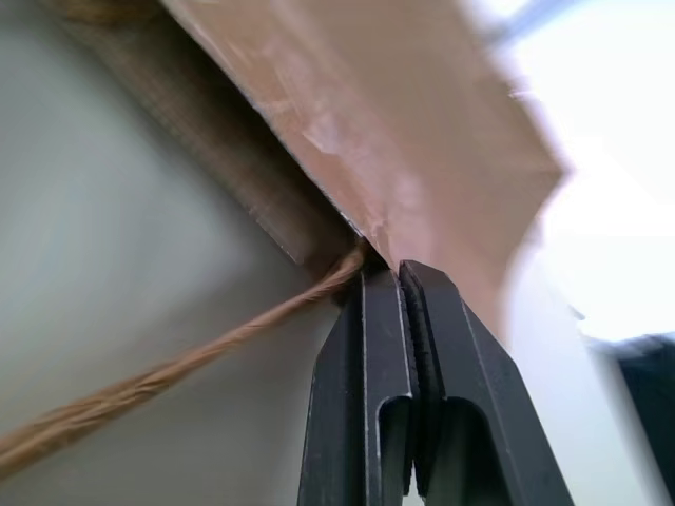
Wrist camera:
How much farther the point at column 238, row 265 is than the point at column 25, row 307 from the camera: 2.9 centimetres.
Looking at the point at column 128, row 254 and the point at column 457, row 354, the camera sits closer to the point at column 457, row 354.
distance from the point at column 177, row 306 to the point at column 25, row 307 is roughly 2.5 centimetres
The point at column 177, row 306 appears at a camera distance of 8.4 centimetres.
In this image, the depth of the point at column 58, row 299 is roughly 7.1 centimetres.
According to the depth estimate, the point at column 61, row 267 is 7.4 centimetres from the camera.
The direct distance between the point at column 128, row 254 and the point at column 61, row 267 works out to 1.2 centimetres.
